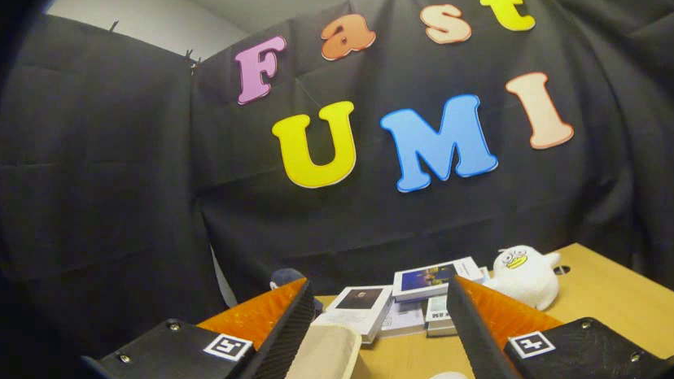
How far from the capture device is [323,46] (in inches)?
39.14

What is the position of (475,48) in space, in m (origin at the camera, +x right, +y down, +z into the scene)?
(0.506, -0.620, 0.779)

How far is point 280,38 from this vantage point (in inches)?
41.68

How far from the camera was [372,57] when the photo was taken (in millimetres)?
926

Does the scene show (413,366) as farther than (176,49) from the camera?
No

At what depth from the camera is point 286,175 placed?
102.9 cm

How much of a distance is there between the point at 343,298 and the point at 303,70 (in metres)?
0.996

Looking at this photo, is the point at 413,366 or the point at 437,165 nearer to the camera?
the point at 413,366

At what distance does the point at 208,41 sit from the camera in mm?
1851

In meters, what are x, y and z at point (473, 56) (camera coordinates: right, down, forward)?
(0.491, -0.575, 0.786)

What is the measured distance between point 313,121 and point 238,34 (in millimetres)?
2228

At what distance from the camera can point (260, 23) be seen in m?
2.264

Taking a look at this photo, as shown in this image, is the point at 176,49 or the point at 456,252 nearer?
the point at 456,252

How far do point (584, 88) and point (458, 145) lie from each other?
1.906 ft

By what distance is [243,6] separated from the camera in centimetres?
193.4

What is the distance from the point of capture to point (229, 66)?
3.673ft

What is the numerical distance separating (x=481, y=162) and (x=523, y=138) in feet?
0.597

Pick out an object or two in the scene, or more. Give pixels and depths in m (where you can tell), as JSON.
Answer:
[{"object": "wooden table", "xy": [610, 317]}, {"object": "white plush duck", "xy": [523, 274], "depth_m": 0.446}]
